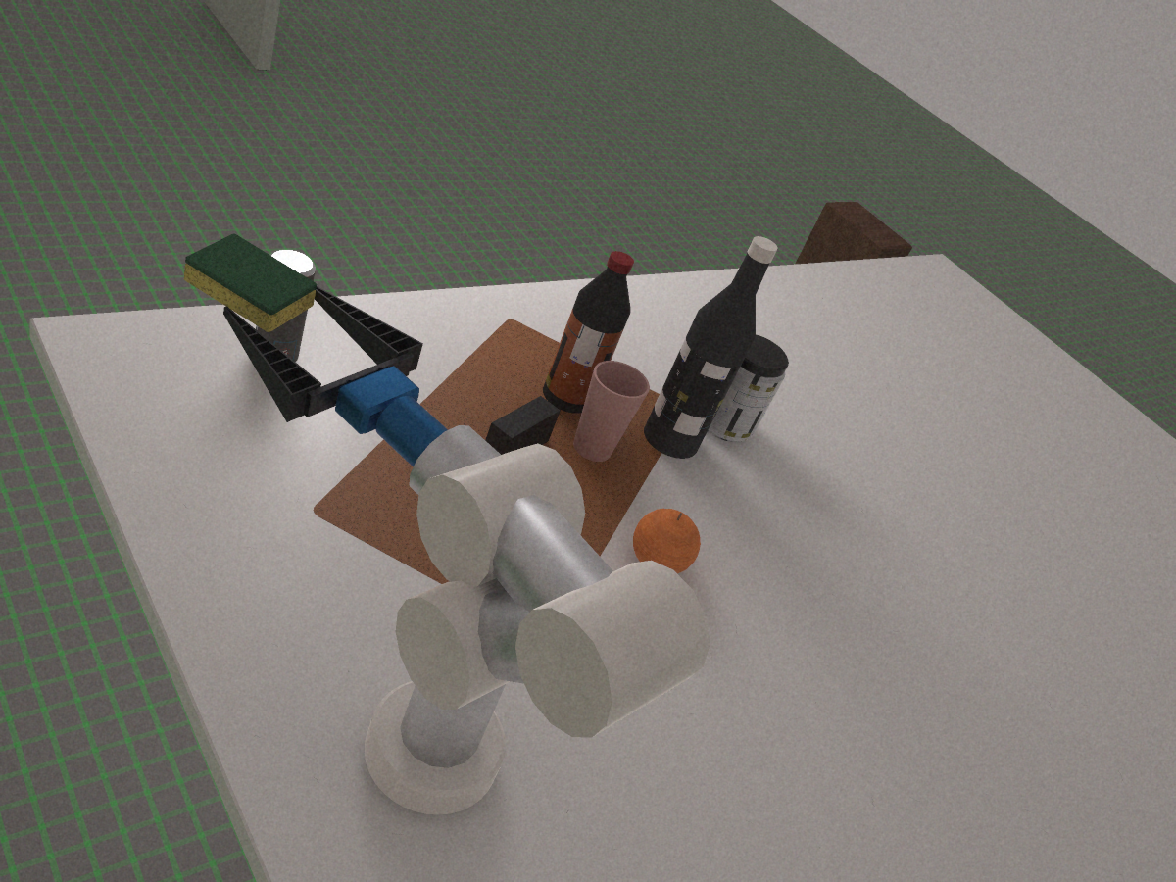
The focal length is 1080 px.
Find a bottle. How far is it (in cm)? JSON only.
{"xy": [590, 334], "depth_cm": 131.2}
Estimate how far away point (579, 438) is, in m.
1.316
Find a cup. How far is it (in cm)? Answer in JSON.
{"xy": [609, 409], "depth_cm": 126.5}
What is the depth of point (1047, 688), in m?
1.274
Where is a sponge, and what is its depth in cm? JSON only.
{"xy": [250, 282], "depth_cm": 93.4}
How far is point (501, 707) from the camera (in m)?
1.001
